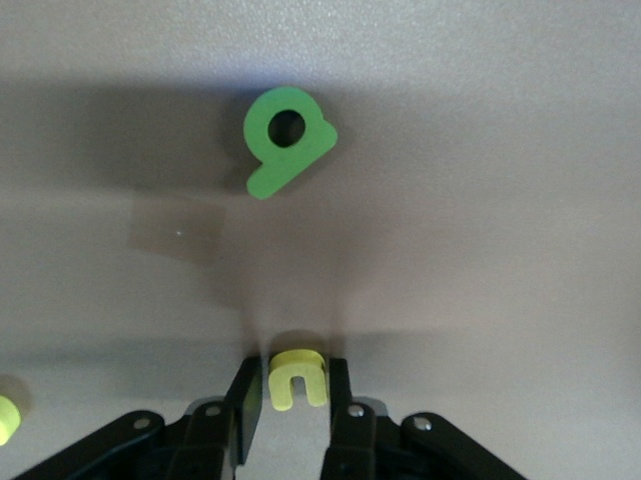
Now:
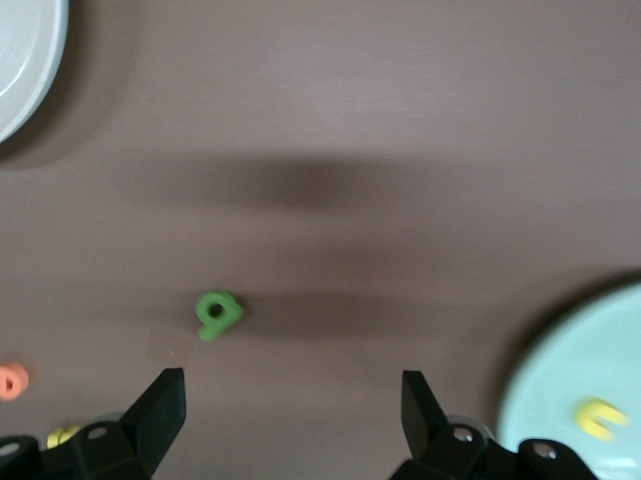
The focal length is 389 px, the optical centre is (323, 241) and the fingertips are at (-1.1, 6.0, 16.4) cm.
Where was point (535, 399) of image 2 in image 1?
out of view
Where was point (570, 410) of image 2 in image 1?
out of view
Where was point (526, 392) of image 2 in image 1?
out of view
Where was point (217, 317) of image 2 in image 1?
[289, 143]
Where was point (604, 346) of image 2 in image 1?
out of view
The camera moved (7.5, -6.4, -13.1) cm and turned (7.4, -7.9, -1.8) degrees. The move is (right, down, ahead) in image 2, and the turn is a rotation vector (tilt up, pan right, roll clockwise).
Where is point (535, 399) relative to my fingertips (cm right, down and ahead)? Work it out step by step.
Match in image 1: out of view, so can't triangulate
Depth ≈ 25.1 cm
Right of the camera ≈ 13.9 cm
Down from the camera ≈ 10.3 cm
Offset = (right, down, depth) - fingertips = (13.9, 10.3, 25.1) - (-1.1, 6.0, 16.4) = (15.0, 4.3, 8.7) cm
Between the fingers? no
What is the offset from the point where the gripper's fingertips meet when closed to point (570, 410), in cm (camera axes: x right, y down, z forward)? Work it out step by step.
Match in image 1: out of view, so can't triangulate
Depth ≈ 25.3 cm
Right of the camera ≈ 16.3 cm
Down from the camera ≈ 11.2 cm
Offset = (right, down, depth) - fingertips = (16.3, 11.2, 25.3) - (-1.1, 6.0, 16.4) = (17.4, 5.2, 8.9) cm
Between the fingers? no
